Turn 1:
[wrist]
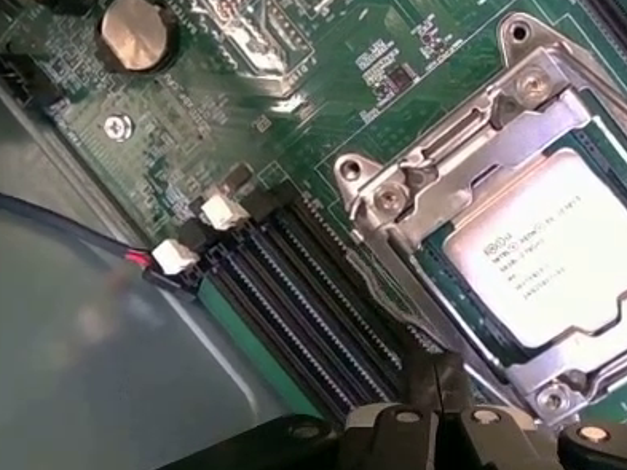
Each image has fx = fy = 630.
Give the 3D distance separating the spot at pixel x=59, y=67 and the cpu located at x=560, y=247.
0.148 m.

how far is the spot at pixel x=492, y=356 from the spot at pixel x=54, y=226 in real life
0.120 m.

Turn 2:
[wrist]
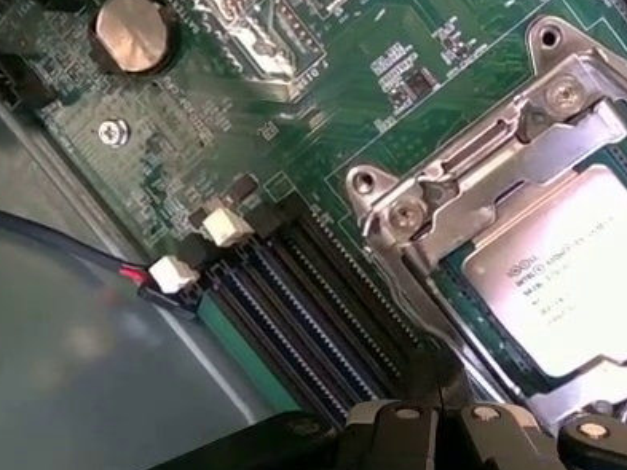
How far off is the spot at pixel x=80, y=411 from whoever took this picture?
0.142 m.

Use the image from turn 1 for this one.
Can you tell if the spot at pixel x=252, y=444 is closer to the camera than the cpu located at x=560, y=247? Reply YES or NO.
YES.

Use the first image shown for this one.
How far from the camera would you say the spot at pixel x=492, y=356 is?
0.166 m.

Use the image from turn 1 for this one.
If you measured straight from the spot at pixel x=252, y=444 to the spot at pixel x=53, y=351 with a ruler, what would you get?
0.070 m.

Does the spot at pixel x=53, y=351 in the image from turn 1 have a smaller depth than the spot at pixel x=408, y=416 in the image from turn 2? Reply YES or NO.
NO.

